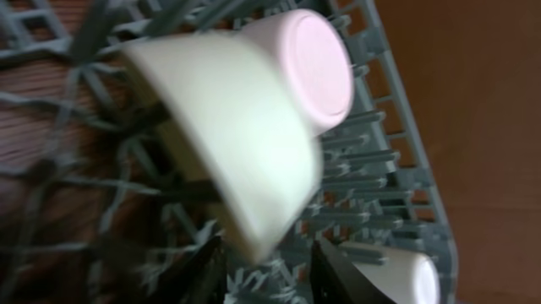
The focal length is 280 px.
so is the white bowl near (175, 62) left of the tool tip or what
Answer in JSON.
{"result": true}
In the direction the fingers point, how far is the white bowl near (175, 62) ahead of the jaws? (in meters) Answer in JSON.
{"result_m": 0.052}
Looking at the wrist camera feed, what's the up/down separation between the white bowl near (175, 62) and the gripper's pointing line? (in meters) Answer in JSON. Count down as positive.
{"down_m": -0.057}
